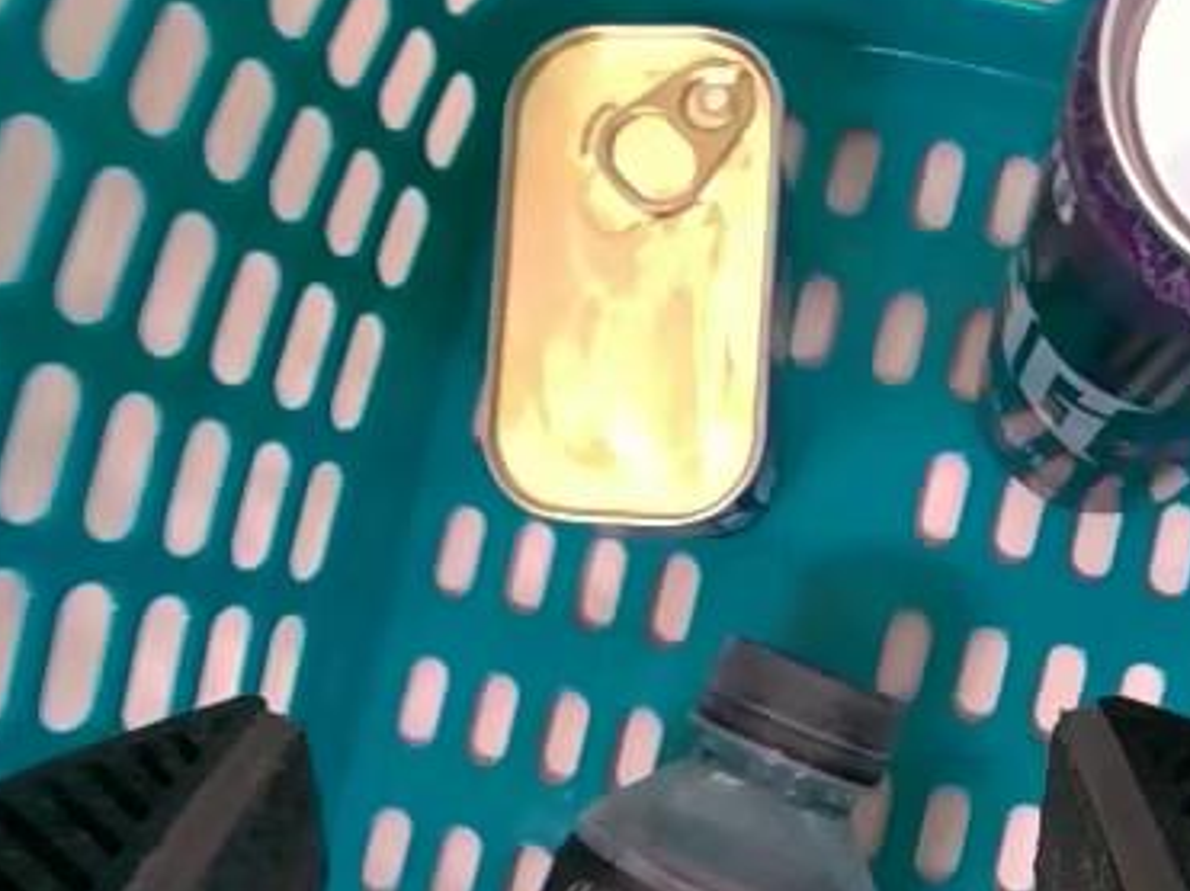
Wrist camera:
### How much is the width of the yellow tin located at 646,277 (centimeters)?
5.5 cm.

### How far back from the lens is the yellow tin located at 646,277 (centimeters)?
24.8 cm.

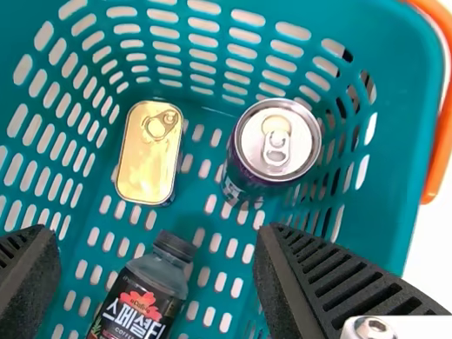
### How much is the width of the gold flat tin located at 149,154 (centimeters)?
5.6 cm.

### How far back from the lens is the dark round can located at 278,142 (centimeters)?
21.5 cm.

